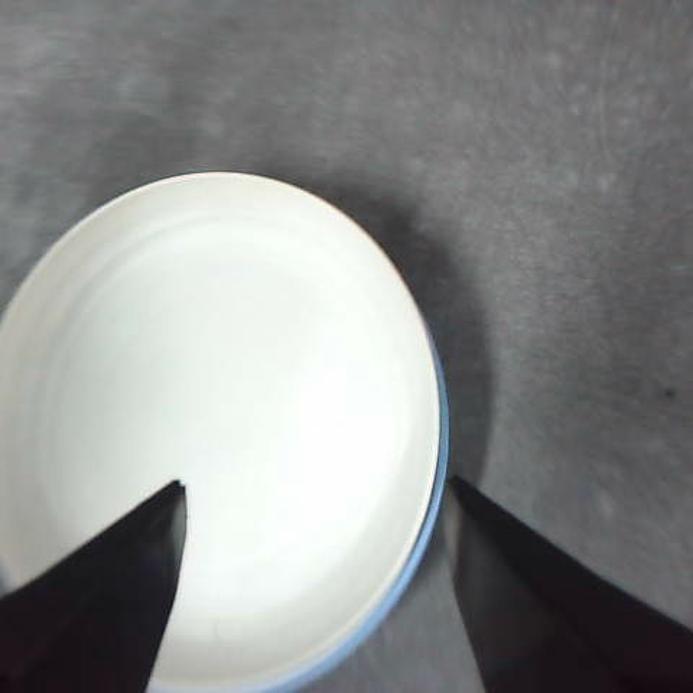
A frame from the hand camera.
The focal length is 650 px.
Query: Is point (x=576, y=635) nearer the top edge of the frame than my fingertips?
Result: No
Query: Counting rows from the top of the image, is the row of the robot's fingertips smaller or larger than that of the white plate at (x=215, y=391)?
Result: Larger
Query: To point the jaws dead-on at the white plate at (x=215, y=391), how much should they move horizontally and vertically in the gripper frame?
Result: Left: 2 in, then down: 2 in
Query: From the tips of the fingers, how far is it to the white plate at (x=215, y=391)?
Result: Approx. 6 in
